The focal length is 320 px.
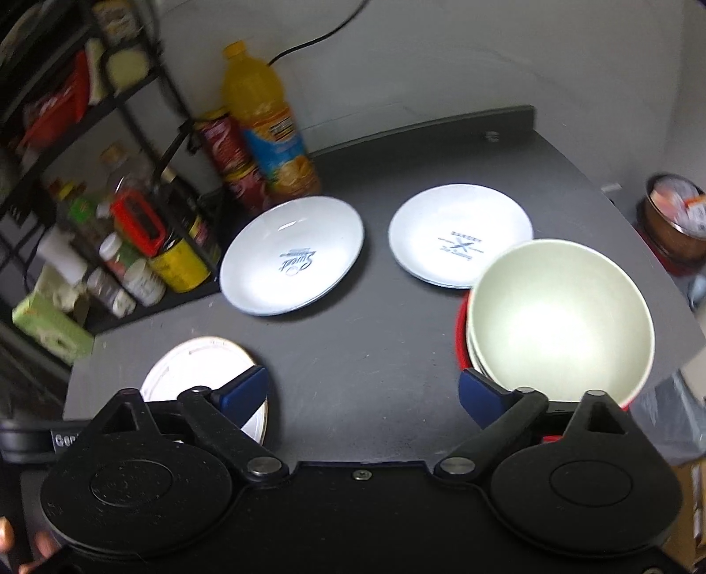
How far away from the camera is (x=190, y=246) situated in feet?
1.225

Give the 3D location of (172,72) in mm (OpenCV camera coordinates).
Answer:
(-287, -333, 357)

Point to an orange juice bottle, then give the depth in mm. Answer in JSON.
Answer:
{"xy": [265, 119], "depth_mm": 387}

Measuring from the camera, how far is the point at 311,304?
39.5cm

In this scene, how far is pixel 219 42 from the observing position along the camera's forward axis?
1.133 ft

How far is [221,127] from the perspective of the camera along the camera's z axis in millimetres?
407

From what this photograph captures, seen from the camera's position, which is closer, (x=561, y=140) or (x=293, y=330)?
(x=293, y=330)

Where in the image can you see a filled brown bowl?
(675,216)

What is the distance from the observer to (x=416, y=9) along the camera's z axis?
35.2 cm

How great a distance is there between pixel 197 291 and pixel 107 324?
22.8 centimetres

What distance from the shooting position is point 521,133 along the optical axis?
520 mm

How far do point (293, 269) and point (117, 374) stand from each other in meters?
0.342

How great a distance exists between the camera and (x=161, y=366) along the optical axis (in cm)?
35.6

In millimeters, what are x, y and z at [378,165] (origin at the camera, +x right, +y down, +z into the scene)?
(29, -215, 539)

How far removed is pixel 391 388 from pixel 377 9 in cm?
50.7

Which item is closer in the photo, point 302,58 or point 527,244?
point 527,244

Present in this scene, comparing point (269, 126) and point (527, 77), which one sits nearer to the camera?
point (269, 126)

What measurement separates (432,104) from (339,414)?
495mm

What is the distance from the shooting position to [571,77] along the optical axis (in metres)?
0.443
